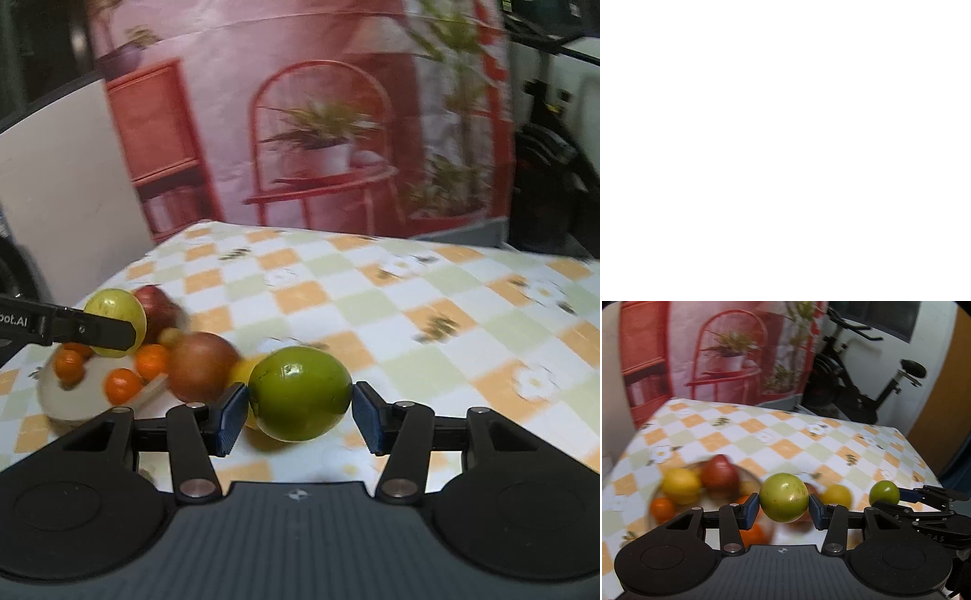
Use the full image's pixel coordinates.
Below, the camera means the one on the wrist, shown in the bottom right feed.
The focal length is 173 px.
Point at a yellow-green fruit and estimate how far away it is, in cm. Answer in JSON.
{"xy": [784, 500], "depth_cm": 13.0}
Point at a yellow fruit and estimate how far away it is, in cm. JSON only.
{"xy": [680, 485], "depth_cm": 19.9}
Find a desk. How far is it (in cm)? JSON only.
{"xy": [786, 443], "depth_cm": 38.9}
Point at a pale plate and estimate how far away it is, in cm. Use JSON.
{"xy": [749, 473], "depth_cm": 27.2}
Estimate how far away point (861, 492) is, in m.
0.321
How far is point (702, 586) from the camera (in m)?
0.037
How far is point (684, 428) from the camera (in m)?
0.362
